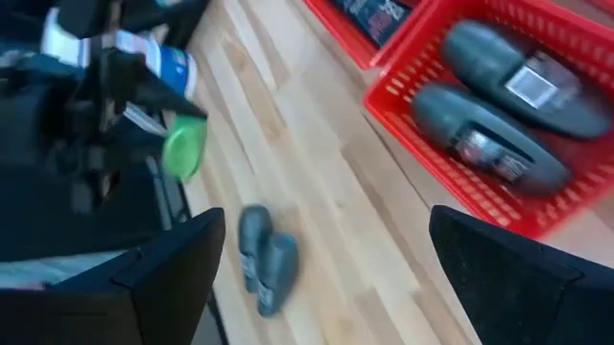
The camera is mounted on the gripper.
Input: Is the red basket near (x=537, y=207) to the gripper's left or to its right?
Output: Right
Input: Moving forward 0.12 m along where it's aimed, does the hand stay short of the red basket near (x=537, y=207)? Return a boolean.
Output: False
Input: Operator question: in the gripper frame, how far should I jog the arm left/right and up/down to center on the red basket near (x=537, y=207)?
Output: 0.145 m right / 0.039 m down
